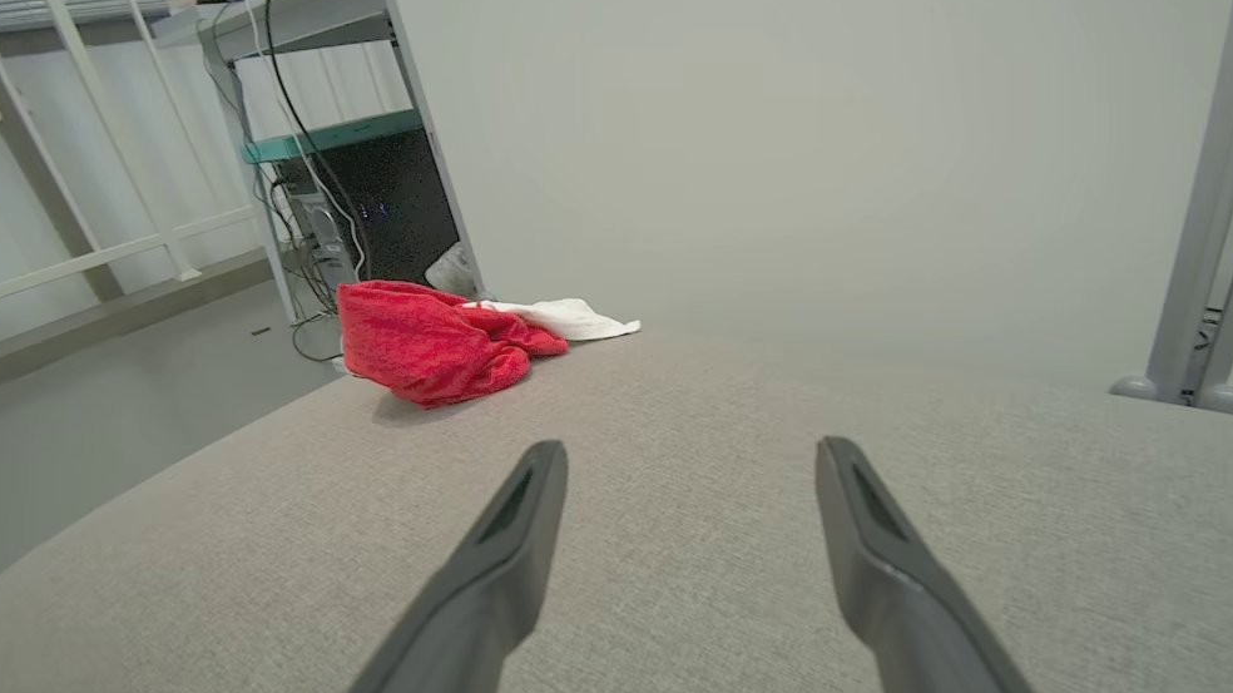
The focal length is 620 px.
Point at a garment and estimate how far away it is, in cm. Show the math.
Location: (446, 351)
Endpoints: (340, 316), (520, 378)
Apparent span = √((520 - 340)² + (378 - 316)²) = 190 px
Actual span ≈ 12.1 cm
Depth = focal length × actual span / apparent span = 620 × 12.1 / 190 = 39.5 cm
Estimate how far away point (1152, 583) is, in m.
0.225
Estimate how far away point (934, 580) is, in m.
0.077
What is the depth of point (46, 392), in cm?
175.9
